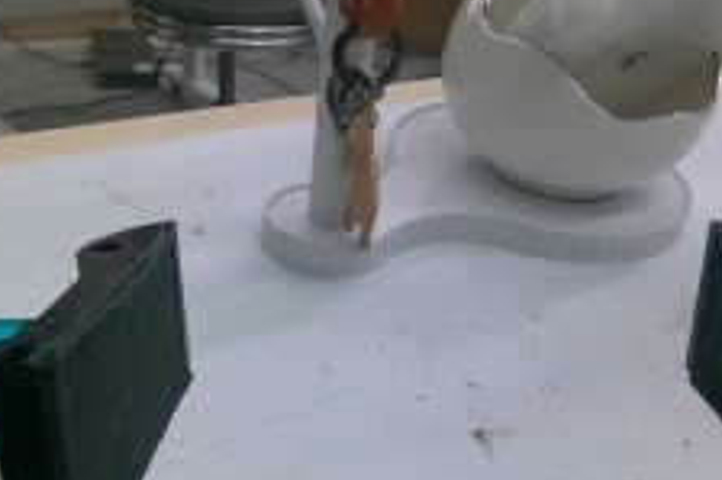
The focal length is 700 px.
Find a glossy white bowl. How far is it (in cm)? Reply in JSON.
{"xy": [578, 136], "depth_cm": 31.0}
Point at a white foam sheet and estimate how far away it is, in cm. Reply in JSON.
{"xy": [449, 471], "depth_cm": 21.5}
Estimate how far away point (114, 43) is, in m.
2.178
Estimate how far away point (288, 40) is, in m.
1.088
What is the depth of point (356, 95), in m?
0.262
